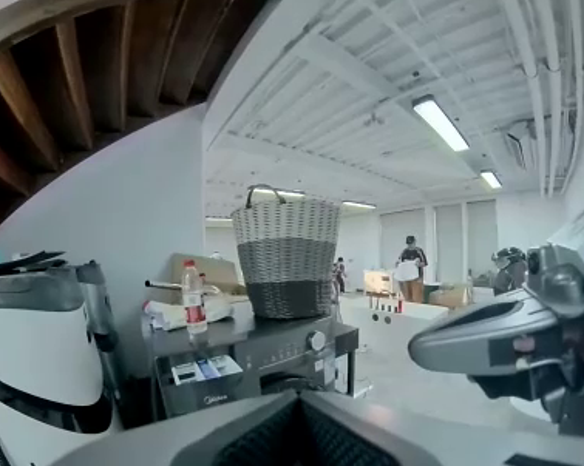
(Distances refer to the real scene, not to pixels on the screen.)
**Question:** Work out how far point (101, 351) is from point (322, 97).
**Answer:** 9.1 feet

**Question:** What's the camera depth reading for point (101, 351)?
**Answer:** 3.2 feet

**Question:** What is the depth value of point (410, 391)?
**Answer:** 5.8 feet

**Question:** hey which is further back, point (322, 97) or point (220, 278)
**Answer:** Point (322, 97)

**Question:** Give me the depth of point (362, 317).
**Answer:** 9.9 feet

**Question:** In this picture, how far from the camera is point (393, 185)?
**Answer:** 15.4 feet

